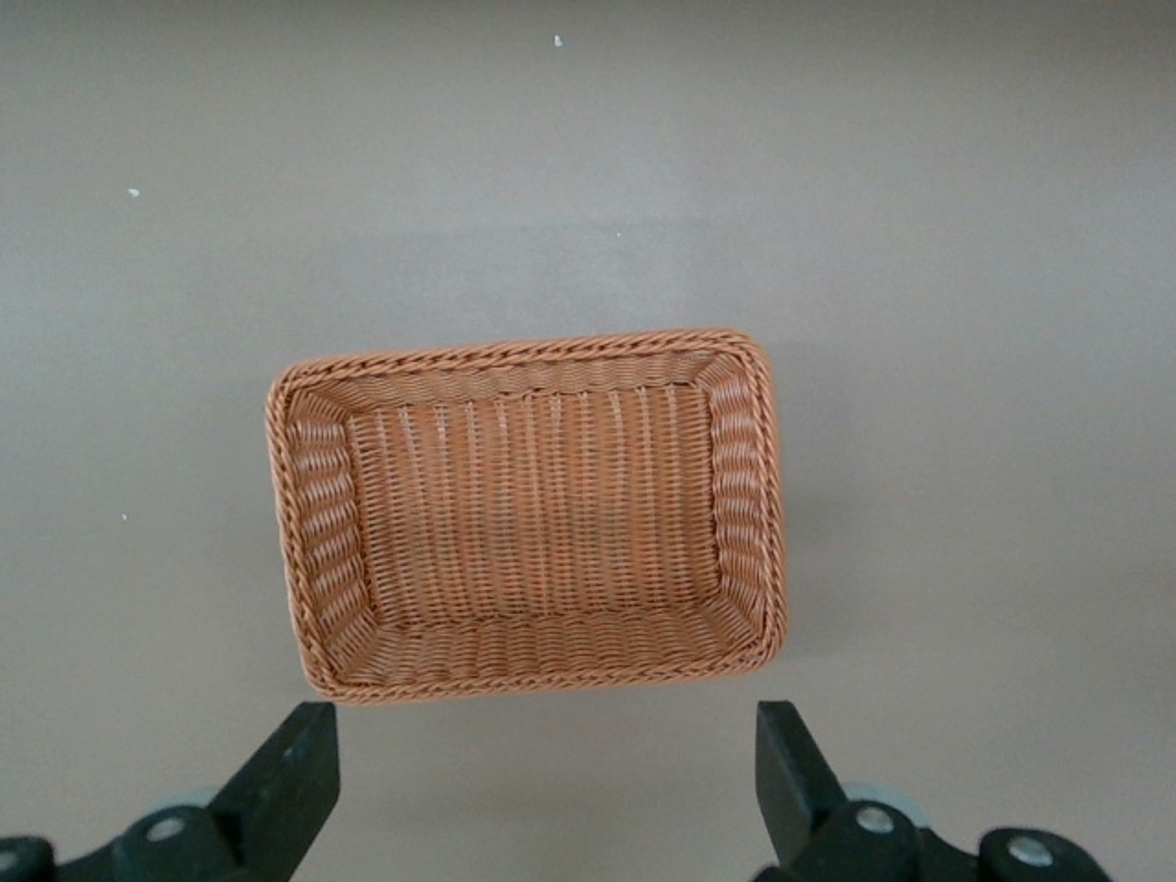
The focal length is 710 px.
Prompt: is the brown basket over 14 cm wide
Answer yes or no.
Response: Yes.

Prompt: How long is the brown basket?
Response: Around 33.8 cm.

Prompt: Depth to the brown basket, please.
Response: Around 54.2 cm.

